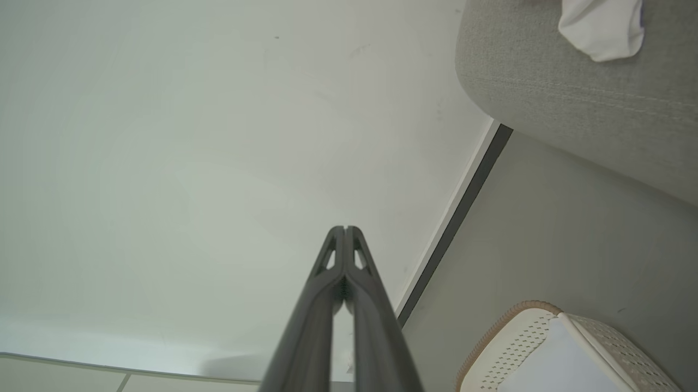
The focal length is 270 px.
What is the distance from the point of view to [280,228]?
755mm

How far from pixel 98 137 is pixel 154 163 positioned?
0.12 m

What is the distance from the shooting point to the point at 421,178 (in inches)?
27.96

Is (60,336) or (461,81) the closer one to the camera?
(461,81)

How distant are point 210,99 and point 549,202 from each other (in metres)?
0.75

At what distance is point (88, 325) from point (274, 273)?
710mm

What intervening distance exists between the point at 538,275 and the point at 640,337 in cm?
19.0

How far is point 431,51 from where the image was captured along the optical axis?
0.56 metres

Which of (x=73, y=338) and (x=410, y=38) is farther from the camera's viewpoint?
(x=73, y=338)

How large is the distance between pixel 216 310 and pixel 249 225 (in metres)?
0.38

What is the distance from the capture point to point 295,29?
0.52 meters

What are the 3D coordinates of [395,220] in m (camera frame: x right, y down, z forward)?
(0.137, 0.011, 0.773)

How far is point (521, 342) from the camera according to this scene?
452 millimetres

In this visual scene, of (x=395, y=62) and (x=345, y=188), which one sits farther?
(x=345, y=188)

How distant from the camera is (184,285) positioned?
83.0cm

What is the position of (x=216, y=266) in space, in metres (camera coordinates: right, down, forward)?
(-0.398, 0.150, 0.803)

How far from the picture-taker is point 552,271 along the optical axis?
506 millimetres

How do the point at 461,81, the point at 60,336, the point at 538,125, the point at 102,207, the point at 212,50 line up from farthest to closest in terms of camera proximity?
1. the point at 60,336
2. the point at 102,207
3. the point at 212,50
4. the point at 461,81
5. the point at 538,125

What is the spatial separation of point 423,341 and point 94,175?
41.05 inches

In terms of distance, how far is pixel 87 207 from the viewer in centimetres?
66.8

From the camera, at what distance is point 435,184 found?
723 mm

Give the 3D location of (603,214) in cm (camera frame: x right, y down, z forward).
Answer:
(43.7, -0.4, 43.6)

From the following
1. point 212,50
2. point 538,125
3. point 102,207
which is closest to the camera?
point 538,125
